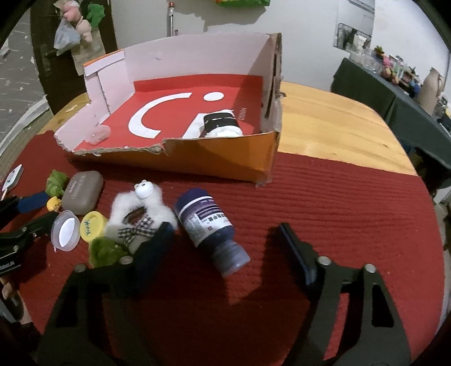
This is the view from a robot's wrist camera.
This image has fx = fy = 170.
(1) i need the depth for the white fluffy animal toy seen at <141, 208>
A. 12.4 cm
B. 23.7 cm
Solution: A. 12.4 cm
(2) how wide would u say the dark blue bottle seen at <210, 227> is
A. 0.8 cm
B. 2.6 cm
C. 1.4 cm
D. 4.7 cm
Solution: B. 2.6 cm
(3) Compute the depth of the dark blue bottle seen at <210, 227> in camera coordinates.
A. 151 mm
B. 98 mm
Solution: B. 98 mm
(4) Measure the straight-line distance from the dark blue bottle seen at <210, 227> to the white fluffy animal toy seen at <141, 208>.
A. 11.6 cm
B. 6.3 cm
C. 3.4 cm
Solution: B. 6.3 cm
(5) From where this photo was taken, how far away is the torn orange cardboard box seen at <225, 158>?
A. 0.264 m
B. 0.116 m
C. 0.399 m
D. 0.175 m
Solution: B. 0.116 m
